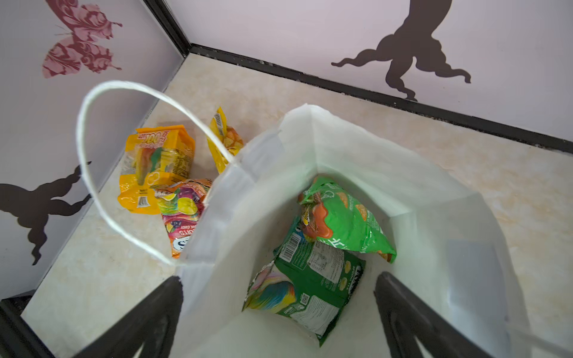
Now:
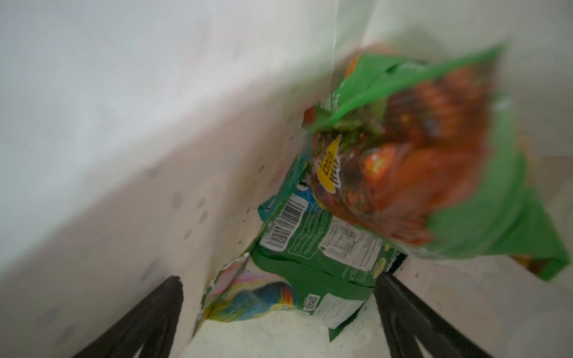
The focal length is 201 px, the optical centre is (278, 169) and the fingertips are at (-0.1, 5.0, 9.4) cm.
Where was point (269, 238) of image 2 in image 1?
[283, 254]
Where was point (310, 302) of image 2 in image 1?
[304, 299]
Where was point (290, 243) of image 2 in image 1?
[293, 258]
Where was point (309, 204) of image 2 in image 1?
[301, 238]
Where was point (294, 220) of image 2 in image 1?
[294, 245]
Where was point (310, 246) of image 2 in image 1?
[303, 262]
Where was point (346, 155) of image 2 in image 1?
[311, 212]
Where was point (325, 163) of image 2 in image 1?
[305, 215]
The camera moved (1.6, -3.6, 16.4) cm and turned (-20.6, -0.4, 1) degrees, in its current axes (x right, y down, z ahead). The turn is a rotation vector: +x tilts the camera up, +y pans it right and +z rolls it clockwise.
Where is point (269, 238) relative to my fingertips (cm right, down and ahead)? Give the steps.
Same point in image 1: (283, 254)
Lens distortion: small, but non-square pixels can throw off triangulation
Depth by eye ≈ 12.5 cm
Right of the camera ≈ -0.5 cm
Down from the camera ≈ 4.0 cm
Offset = (right, down, depth) - fingertips = (-0.5, 4.0, 12.5) - (-0.1, 5.0, 9.4) = (-0.4, -1.0, 3.1) cm
Between the fingers? no
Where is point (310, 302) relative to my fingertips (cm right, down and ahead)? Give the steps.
Same point in image 1: (304, 299)
Lens distortion: small
With the camera's turn undone = (304, 299) rotated by (20.6, 0.4, -1) degrees = (303, 212)
Parallax in y = 212 - 302 = -90 px
Pixels from centre = 212 - 169 = 43 px
Depth = (focal length × move down - pixels from centre × move ahead) / parallax = (201 × (-3.6) - 43 × 16.4) / (-90) = (-723.6 - 705.2) / (-90) = -1428.8 / (-90) = 15.9 cm
Right of the camera ≈ 2.6 cm
Down from the camera ≈ 9.9 cm
Offset = (right, down, depth) - fingertips = (2.6, 9.9, 15.9) - (-0.1, 5.0, 9.4) = (2.7, 4.9, 6.5) cm
Between the fingers? no
